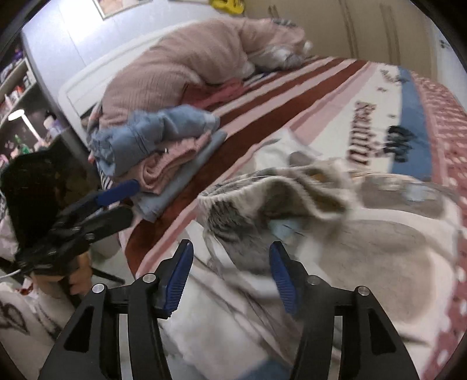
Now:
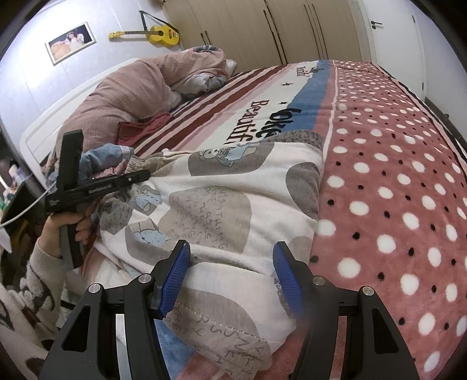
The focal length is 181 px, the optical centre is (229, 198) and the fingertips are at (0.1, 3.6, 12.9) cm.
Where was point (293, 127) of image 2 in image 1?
[417, 159]
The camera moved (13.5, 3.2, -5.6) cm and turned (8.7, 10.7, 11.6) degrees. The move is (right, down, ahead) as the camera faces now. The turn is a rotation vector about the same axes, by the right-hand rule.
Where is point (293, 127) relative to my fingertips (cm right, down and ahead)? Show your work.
Match in image 1: (417, 159)
Lens distortion: too large to triangulate
Depth: about 28.3 cm
Right of the camera: about 11.2 cm
Down from the camera: about -12.4 cm
From the fingertips = (right, down, depth) - fingertips = (11.2, -12.4, 28.3) - (0.1, 3.6, 12.9) = (11.1, -16.0, 15.4) cm
Would the fingertips close on that exact spot? no
